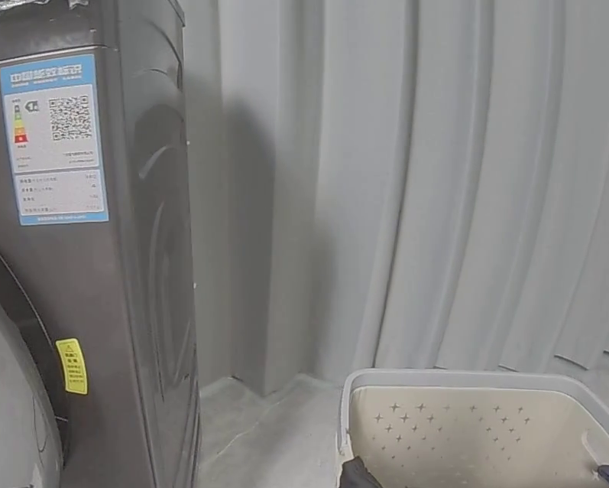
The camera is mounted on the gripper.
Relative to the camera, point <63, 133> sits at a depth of 22.0 cm.
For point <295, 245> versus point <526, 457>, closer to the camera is point <526, 457>.
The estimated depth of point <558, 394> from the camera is 53.0 cm.
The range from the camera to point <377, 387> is 52.7 cm.
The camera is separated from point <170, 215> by 42.6 cm.
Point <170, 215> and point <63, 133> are 21.0 cm apart.
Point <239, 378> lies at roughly 98.0 cm from the camera.
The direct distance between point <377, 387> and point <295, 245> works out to 40.6 cm.
